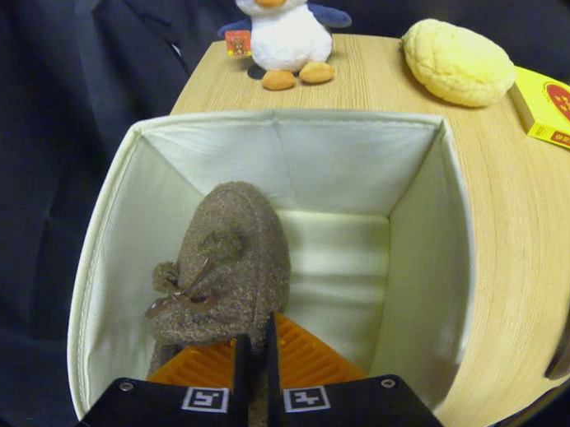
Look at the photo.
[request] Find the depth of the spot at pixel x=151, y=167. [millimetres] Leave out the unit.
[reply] 172
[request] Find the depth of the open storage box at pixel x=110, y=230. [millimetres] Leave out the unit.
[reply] 137
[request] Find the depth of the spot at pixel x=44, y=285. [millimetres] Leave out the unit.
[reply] 402
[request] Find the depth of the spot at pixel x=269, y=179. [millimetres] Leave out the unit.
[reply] 213
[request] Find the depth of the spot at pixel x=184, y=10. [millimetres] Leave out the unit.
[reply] 488
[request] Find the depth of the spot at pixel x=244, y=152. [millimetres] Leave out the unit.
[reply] 178
